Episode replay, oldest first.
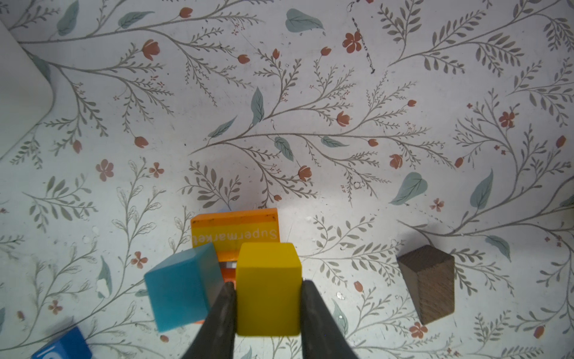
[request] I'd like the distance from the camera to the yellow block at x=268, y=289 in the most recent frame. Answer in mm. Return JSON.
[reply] {"answer_mm": 88}
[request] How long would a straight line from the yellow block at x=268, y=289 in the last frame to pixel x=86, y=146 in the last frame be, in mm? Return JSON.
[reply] {"answer_mm": 196}
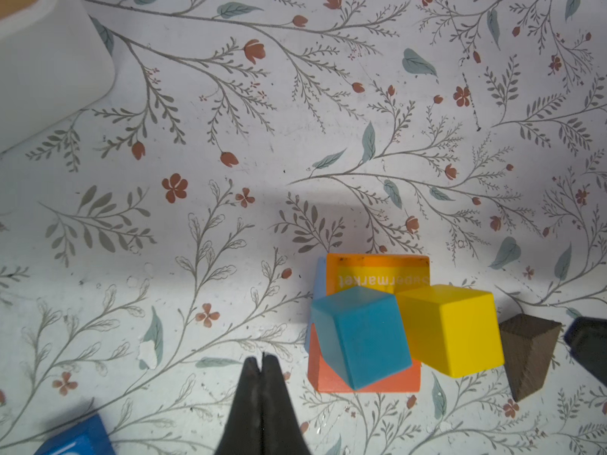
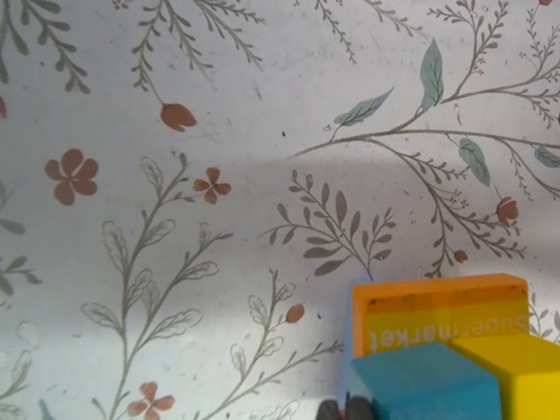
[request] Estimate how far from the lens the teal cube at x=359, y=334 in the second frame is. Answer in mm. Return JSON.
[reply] {"answer_mm": 108}
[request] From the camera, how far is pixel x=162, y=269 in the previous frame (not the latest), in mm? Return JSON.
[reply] {"answer_mm": 149}
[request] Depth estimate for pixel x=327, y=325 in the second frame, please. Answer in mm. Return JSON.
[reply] {"answer_mm": 116}
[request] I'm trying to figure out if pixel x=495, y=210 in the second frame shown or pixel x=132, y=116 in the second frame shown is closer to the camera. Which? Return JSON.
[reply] {"answer": "pixel x=132, y=116 in the second frame shown"}
